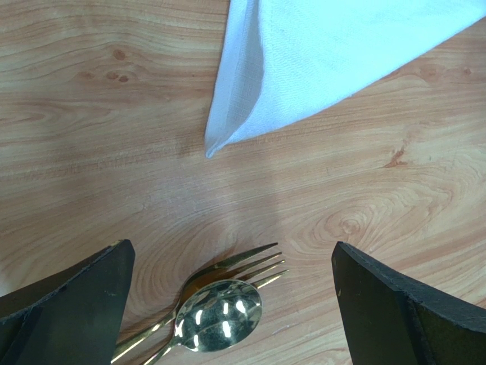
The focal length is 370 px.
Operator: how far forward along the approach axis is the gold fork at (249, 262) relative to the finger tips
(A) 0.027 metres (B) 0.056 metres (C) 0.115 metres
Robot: (A)
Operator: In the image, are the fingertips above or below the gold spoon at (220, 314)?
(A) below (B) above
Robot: (B)
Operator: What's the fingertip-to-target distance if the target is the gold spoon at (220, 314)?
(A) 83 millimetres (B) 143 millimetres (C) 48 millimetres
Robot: (C)
